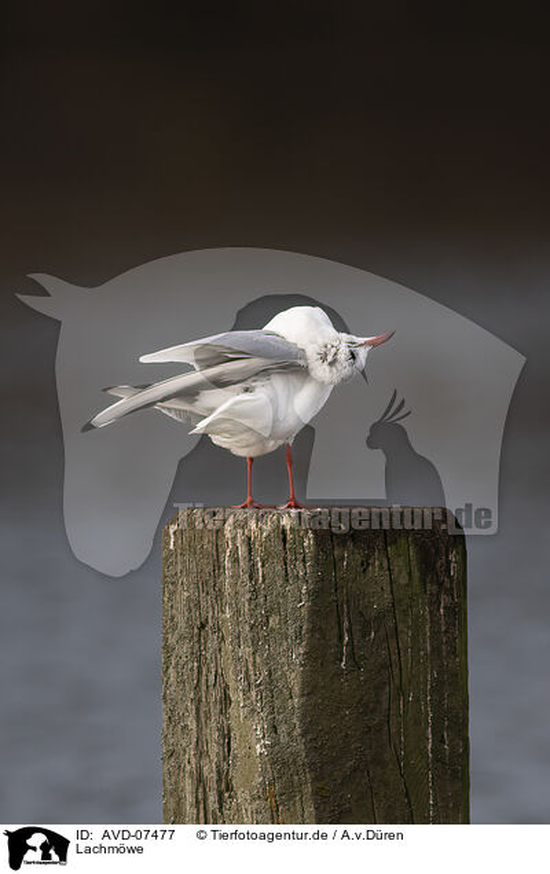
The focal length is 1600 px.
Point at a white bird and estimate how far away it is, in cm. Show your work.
Position in the image: (253, 384)
Edges: (85, 428), (393, 331)
Apparent span = sqrt((393 - 85)**2 + (428 - 331)**2) = 323 px
Actual span ~ 29.0 cm
Depth = focal length * actual span / apparent span = 1600 * 29.0 / 323 = 143.7 cm
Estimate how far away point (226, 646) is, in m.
1.29
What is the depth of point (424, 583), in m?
1.28
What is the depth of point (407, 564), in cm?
127.5
